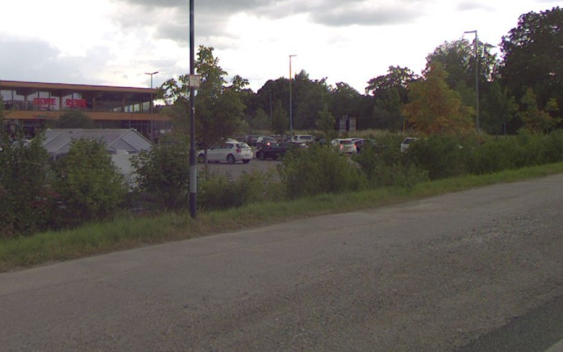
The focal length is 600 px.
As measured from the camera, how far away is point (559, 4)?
84745 mm

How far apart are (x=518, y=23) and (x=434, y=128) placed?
64896 mm

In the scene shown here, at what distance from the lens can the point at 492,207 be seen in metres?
12.2

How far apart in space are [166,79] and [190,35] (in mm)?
6896

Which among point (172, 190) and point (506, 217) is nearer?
point (506, 217)

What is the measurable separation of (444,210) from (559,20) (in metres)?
79.1

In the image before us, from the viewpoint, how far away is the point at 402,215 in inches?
440

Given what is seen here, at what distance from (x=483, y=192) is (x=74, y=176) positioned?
913cm

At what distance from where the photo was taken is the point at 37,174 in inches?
495

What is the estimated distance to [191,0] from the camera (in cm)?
968

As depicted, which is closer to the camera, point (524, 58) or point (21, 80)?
point (21, 80)

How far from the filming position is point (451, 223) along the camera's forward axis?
10.2m

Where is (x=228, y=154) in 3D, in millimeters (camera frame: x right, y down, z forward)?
(-3657, -1381, 41327)

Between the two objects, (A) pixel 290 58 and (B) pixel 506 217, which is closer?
(B) pixel 506 217

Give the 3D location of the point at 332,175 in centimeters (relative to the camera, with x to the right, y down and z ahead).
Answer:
(140, -3, 1856)

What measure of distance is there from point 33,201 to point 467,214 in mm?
8568

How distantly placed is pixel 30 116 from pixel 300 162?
191 feet

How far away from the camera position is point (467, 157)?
25.3 meters

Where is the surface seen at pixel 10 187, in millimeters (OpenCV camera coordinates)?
(-5037, 262, 10640)

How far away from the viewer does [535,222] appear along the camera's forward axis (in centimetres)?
1024

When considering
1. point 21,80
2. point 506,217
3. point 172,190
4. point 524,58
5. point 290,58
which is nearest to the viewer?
point 506,217

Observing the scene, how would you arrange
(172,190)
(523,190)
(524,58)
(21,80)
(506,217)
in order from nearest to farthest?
(506,217) < (172,190) < (523,190) < (21,80) < (524,58)

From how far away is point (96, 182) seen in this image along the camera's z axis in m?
11.0
